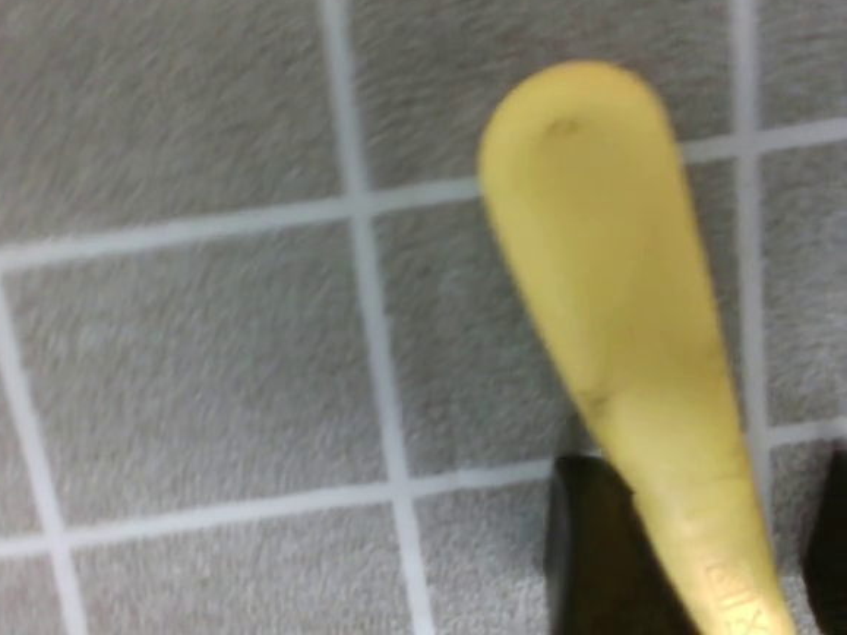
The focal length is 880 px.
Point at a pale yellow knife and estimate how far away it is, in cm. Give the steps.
Location: (620, 300)
Endpoints: (562, 379), (723, 337)
Span in pixels = sqrt((723 - 562)^2 + (379 - 337)^2) = 166 px
Actual span: about 2.1 cm
Depth = focal length * actual span / span in pixels = 880 * 2.1 / 166 = 11.1 cm
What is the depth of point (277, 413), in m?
0.129
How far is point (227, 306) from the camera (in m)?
0.125
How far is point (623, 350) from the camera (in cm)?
11.1
